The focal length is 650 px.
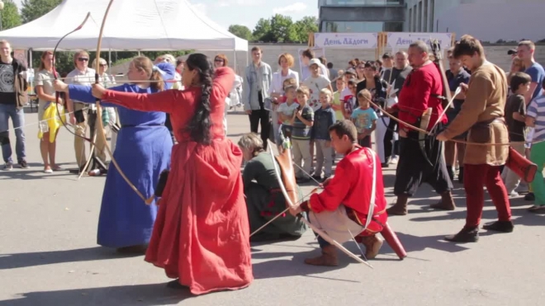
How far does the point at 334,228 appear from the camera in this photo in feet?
17.1

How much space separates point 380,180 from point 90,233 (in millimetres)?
2973

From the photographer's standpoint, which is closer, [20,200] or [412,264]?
[412,264]

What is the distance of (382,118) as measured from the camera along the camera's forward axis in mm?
9750

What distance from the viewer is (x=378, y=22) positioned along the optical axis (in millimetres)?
52000

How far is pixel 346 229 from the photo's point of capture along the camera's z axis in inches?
204

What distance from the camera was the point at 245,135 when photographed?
624cm

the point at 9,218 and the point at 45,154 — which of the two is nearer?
the point at 9,218

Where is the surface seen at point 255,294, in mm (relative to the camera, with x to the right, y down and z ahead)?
(-121, 1018, 4645)

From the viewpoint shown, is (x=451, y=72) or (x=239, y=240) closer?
(x=239, y=240)

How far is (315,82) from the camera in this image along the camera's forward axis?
1019cm

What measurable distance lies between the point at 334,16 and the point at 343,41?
27884mm

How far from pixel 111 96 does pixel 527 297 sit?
3255mm

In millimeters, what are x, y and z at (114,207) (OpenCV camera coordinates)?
(-1345, 464, 5512)

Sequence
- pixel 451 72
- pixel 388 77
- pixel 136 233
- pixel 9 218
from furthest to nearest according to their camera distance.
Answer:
pixel 388 77
pixel 451 72
pixel 9 218
pixel 136 233

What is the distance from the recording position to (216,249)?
456cm

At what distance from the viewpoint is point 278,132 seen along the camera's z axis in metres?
9.77

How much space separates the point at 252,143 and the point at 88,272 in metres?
1.90

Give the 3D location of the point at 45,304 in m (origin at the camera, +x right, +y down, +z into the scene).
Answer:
(-1.57, 1.05, 4.47)

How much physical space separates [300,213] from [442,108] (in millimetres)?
2629

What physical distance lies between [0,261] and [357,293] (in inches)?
119

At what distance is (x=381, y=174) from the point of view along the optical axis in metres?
5.30

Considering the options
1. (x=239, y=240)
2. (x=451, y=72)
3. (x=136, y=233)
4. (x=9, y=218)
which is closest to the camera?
(x=239, y=240)
